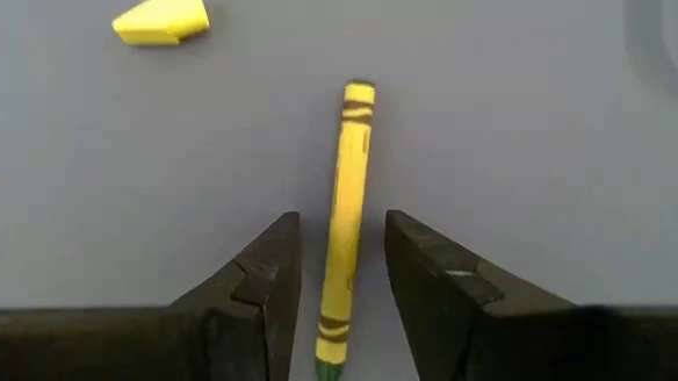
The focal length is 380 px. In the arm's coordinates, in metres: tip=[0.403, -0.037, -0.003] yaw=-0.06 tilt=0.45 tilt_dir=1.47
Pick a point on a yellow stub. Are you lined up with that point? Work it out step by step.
Yellow stub: pixel (161, 18)
Where the gripper would land: (342, 234)
Offset right in the picture ≈ -0.051 m
Offset up in the picture ≈ 0.060 m
Picture right, in the arm's axes = (cos(yaw), sin(yaw)) = (cos(-0.06), sin(-0.06)) = (0.998, -0.060)
Picture up, in the arm's axes = (-sin(yaw), cos(yaw)) = (0.060, 0.998)
Move = offset right · picture right + offset up · picture up = -0.051 · (0.998, -0.060) + 0.060 · (0.060, 0.998) = (-0.047, 0.063) m
Target = tip + move = (0.403, -0.037) + (-0.047, 0.063) = (0.356, 0.026) m
Length of the move = √((-0.047)² + 0.063²) = 0.079 m
Lined up (within 0.02 m)? 0.079 ≥ 0.02, so no
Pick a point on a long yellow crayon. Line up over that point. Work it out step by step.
Long yellow crayon: pixel (352, 160)
Where the gripper would land: (342, 234)
Offset right in the picture ≈ 0.003 m
Offset up in the picture ≈ 0.021 m
Picture right, in the arm's axes = (cos(yaw), sin(yaw)) = (cos(-0.06), sin(-0.06)) = (0.998, -0.060)
Picture up, in the arm's axes = (-sin(yaw), cos(yaw)) = (0.060, 0.998)
Move = offset right · picture right + offset up · picture up = 0.003 · (0.998, -0.060) + 0.021 · (0.060, 0.998) = (0.004, 0.021) m
Target = tip + move = (0.403, -0.037) + (0.004, 0.021) = (0.407, -0.016) m
Length of the move = √(0.004² + 0.021²) = 0.021 m
Lined up before moving (within 0.02 m)? 0.021 ≥ 0.02, so no
